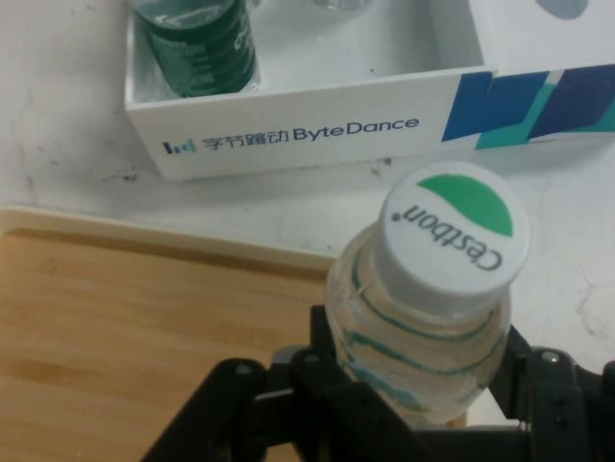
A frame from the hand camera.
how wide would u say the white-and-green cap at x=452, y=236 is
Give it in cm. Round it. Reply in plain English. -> A grasp on the white-and-green cap at x=452, y=236 requires a jaw opening of about 3 centimetres.
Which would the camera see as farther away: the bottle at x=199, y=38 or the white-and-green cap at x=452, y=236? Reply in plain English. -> Given the bottle at x=199, y=38 and the white-and-green cap at x=452, y=236, the farther one from the lens is the bottle.
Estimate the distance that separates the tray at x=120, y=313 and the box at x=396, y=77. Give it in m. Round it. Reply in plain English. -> The direct distance between the tray at x=120, y=313 and the box at x=396, y=77 works out to 0.20 metres.
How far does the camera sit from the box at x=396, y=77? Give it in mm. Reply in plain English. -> Looking through the camera, the box at x=396, y=77 is about 308 millimetres away.
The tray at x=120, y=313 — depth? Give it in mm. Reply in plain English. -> The tray at x=120, y=313 has a depth from the camera of 340 millimetres.
